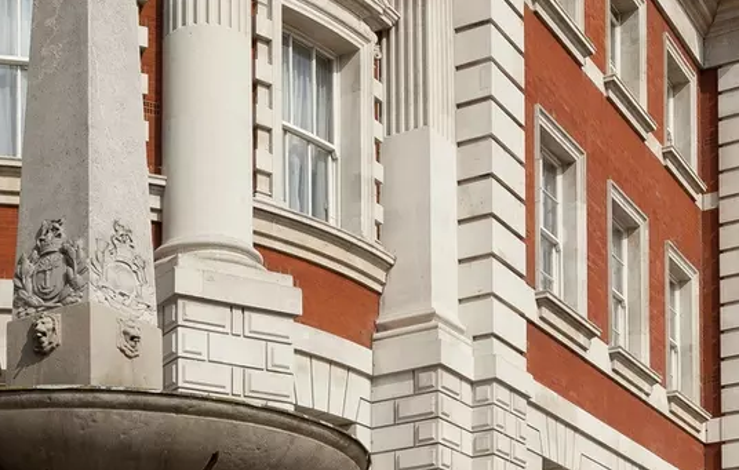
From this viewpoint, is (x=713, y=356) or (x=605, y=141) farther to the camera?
(x=713, y=356)

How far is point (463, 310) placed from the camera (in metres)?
24.3

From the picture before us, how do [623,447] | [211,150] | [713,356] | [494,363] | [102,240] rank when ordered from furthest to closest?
[713,356] > [623,447] > [494,363] > [211,150] > [102,240]

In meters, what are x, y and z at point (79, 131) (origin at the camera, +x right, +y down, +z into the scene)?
(-1.59, -0.57, 11.53)

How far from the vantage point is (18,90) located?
64.6 ft

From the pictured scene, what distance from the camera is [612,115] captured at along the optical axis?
102ft

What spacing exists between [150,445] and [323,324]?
1212 cm

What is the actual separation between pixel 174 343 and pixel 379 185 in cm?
549

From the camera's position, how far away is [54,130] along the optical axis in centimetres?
1162

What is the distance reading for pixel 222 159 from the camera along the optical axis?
19656mm

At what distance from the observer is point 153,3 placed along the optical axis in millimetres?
20207

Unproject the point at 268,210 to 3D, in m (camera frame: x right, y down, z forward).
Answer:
(-1.00, -0.25, 20.87)

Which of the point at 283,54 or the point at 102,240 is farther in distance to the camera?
the point at 283,54

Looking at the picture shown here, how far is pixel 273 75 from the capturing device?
21.4m

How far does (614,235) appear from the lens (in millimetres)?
31942

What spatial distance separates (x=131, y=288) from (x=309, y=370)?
34.6ft

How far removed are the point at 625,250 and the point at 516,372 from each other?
26.9 ft

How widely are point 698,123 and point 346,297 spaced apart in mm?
15830

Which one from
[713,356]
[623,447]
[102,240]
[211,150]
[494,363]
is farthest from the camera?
[713,356]

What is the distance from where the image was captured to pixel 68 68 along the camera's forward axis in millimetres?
11733

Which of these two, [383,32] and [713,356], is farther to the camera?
[713,356]

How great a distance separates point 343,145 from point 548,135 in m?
5.18

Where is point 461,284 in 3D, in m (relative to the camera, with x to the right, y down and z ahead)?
(1.06, 0.57, 24.46)
